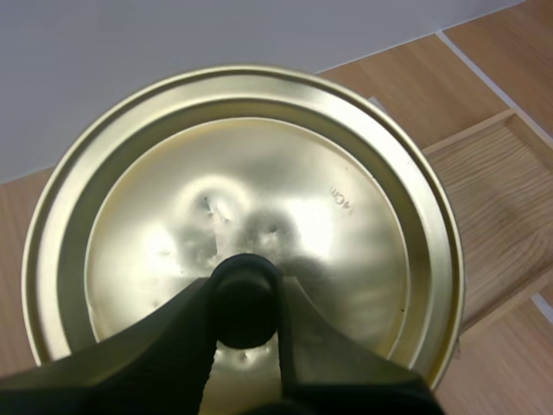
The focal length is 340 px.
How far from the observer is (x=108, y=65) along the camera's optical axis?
0.252 metres

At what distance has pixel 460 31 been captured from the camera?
1.527ft

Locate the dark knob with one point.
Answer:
[245,303]

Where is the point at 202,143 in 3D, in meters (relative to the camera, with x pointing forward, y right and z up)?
(0.162, -0.039, 0.031)

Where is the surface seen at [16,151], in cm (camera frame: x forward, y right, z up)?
(27.8, -22.2, 4.6)

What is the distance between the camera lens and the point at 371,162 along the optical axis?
164mm

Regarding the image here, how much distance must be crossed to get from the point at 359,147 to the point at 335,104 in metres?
0.024

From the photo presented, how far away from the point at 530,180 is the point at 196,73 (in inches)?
14.46

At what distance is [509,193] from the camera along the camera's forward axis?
34.6cm

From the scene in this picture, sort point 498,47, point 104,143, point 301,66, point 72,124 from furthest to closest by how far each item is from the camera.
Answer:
point 498,47 > point 301,66 > point 72,124 > point 104,143

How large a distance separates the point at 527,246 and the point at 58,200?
380 mm

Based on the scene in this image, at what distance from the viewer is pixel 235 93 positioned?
0.158 m

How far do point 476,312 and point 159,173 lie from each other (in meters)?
0.280

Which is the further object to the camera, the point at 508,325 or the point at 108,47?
the point at 508,325

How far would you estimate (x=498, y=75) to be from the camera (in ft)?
1.430

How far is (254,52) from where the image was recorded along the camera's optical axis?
0.318m

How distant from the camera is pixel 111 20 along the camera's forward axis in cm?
22.5

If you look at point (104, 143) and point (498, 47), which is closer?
point (104, 143)
